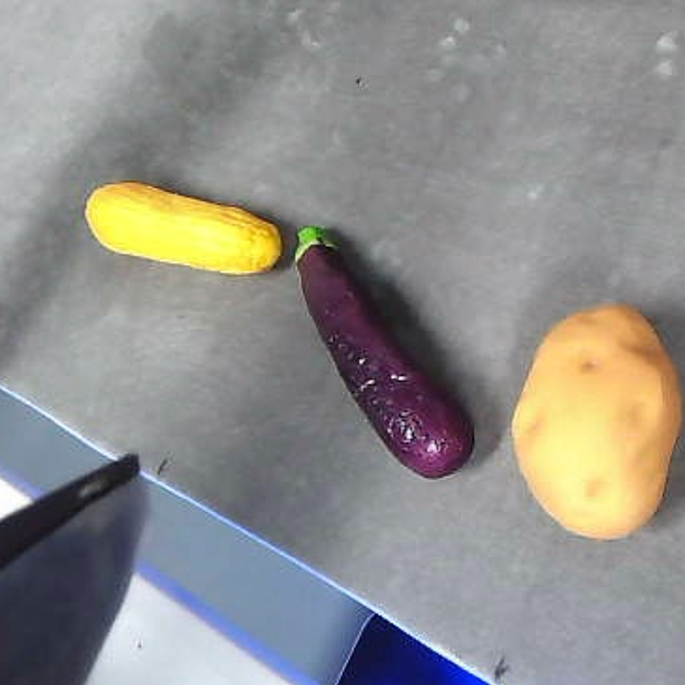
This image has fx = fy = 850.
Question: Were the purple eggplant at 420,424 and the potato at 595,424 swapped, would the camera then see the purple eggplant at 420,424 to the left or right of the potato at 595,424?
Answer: Right.

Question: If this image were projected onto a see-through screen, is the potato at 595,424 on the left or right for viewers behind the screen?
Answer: Left.

